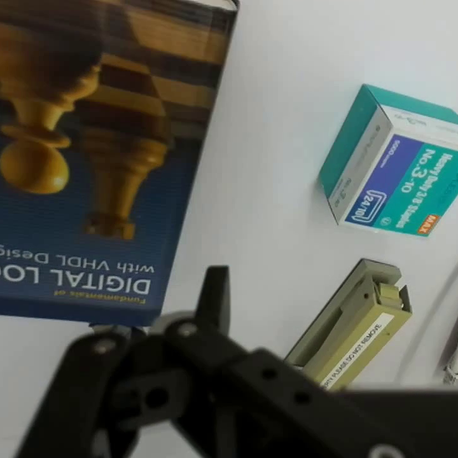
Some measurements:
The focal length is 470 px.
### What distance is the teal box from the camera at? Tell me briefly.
Somewhere near 26.8 cm.

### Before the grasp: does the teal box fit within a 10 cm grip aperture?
yes

